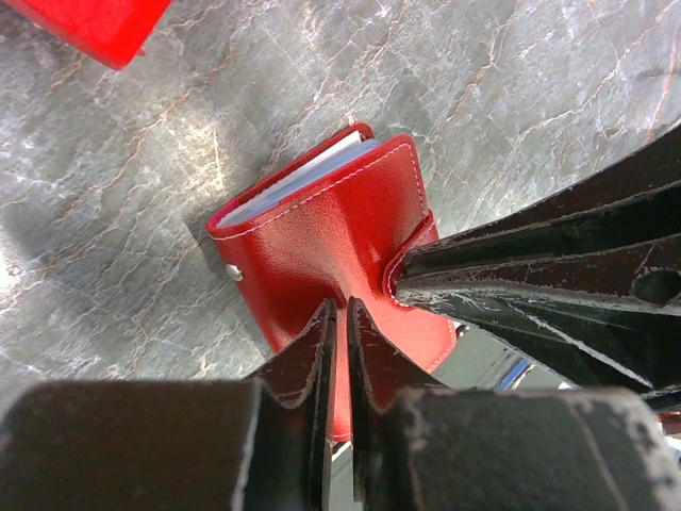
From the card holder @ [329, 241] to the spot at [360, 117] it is 5.1 cm.
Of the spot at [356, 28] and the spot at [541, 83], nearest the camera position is the spot at [356, 28].
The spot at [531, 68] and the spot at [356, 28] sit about 10.9 cm from each other.
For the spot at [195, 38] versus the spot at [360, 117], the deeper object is the spot at [360, 117].
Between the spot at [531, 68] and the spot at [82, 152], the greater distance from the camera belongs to the spot at [531, 68].
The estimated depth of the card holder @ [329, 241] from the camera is 14.0 cm.
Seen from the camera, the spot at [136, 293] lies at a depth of 12.6 cm.
